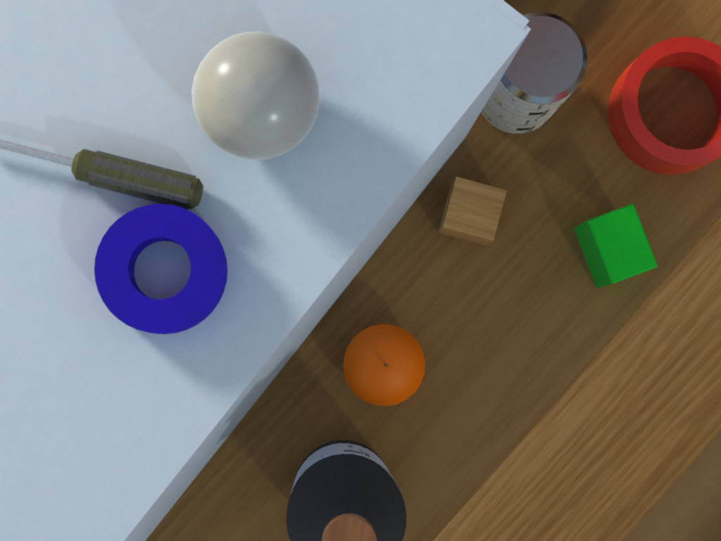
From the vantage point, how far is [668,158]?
942 millimetres

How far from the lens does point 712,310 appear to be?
186.0 centimetres

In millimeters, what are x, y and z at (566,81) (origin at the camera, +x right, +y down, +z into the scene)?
(145, -133, 869)

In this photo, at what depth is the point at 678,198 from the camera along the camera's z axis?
0.99 metres

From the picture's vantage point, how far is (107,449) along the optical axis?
2.117 ft

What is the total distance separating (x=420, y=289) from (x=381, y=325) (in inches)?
2.24

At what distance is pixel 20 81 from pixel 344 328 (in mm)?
387

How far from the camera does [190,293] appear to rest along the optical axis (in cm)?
63.3

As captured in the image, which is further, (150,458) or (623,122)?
(623,122)

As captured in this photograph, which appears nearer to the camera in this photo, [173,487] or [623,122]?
[173,487]

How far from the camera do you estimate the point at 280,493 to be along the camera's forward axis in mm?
964

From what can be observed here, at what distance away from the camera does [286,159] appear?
2.163 ft

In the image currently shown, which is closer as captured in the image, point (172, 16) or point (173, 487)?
point (172, 16)

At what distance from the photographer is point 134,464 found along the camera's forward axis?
0.65m

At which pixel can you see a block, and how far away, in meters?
[472,211], 0.944 meters

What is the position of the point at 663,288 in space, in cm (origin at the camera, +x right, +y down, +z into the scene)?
(45.6, 2.7, 186.1)

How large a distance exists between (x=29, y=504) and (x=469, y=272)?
1.451 ft

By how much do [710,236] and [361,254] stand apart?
121.3cm
